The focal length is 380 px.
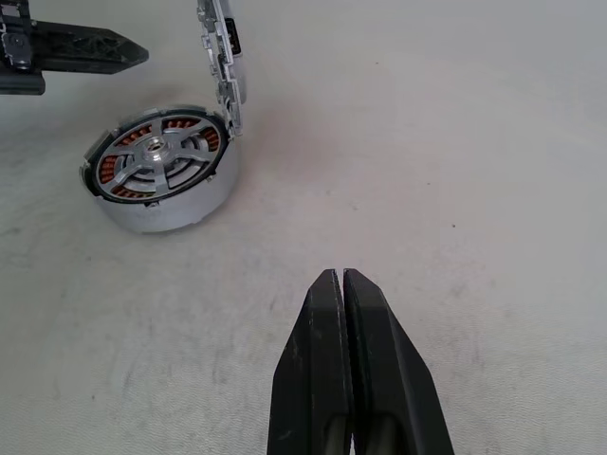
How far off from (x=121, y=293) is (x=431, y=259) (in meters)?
0.163

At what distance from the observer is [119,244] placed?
0.217 m

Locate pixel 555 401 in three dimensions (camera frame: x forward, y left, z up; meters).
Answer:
(0.148, -0.104, -0.071)

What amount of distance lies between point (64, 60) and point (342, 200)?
0.190 meters

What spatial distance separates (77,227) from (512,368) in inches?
9.68

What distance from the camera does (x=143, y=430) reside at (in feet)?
0.509

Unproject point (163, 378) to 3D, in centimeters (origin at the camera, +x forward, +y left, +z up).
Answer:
(16.7, 6.1, -6.9)

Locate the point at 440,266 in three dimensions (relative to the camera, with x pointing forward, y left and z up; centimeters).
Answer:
(18.9, -7.2, -2.1)

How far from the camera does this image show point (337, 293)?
0.278 feet

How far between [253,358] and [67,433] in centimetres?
8.3

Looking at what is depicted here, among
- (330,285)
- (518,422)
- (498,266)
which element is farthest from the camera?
(498,266)

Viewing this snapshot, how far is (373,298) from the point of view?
8.2cm

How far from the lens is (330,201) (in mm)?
220

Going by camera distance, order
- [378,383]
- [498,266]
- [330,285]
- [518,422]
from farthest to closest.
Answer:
[498,266]
[518,422]
[330,285]
[378,383]

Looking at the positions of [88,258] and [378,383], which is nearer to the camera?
[378,383]

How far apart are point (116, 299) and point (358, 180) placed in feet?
0.500

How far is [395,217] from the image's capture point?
0.210 m

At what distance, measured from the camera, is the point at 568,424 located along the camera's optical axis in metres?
0.143

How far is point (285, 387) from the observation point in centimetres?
6.5

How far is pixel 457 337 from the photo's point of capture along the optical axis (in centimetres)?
16.6

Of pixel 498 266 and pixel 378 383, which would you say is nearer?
pixel 378 383

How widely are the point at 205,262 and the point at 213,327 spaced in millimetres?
39

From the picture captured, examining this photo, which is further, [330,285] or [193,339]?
[193,339]
